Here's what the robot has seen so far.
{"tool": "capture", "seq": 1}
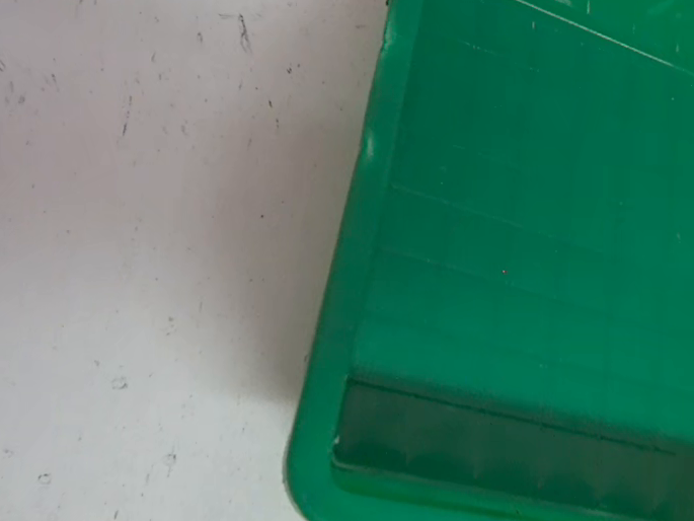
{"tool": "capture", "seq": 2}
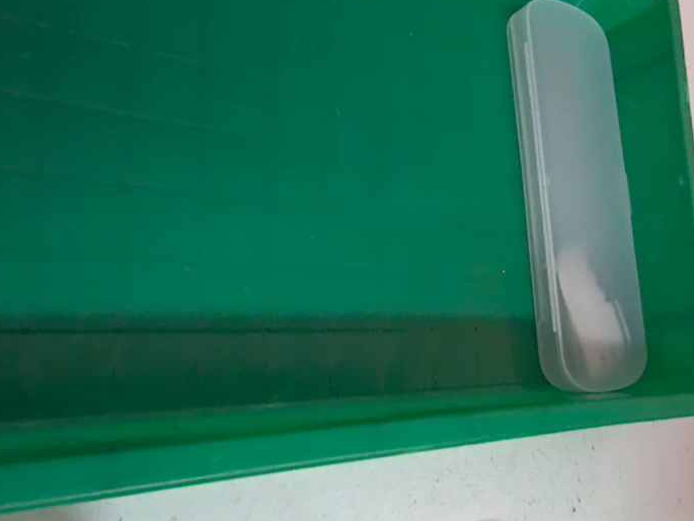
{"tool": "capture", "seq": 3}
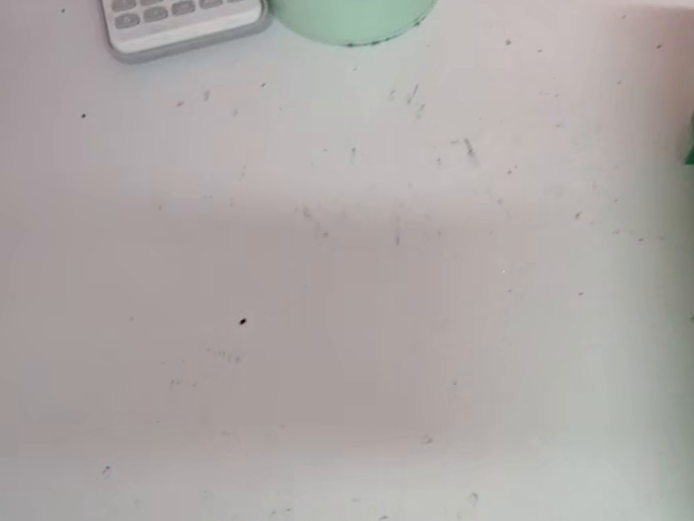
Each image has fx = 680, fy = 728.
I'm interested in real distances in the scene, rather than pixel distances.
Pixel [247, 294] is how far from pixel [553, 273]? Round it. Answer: 5 in.
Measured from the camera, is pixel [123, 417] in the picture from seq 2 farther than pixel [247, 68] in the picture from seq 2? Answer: No.
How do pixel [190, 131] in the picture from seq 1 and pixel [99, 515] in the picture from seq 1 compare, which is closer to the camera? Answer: Pixel [99, 515] in the picture from seq 1.
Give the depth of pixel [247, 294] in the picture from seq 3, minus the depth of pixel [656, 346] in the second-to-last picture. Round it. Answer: -2 in.
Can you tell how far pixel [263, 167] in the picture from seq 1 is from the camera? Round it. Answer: 11 in.
